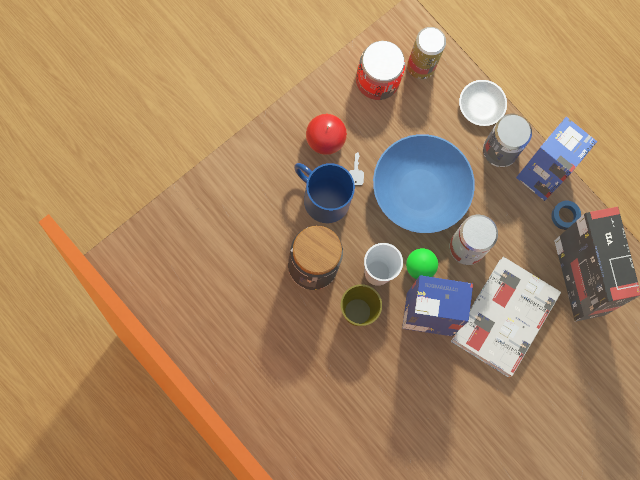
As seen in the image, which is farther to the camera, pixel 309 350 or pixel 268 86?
pixel 268 86

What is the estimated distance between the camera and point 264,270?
2.26 meters

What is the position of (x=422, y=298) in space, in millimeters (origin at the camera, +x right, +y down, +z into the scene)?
(169, 96, 2091)

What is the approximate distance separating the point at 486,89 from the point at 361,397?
2.021ft

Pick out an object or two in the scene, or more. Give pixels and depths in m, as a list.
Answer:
- can (473,239): 2.171 m
- box (437,306): 2.089 m

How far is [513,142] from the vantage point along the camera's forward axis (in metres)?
2.21

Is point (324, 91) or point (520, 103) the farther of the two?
point (520, 103)

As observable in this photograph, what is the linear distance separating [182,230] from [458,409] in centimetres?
58.3

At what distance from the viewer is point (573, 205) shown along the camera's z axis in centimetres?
230.2

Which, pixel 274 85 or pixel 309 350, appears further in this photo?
pixel 274 85

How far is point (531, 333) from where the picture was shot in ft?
7.34

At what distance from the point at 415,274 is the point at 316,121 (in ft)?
1.06

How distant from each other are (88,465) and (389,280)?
1.23m

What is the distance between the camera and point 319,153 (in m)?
2.29

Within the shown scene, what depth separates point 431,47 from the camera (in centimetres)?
222.8

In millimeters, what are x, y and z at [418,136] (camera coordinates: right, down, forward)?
(177, -186, 2280)

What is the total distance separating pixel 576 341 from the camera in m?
2.27

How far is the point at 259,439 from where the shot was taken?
2.20 meters
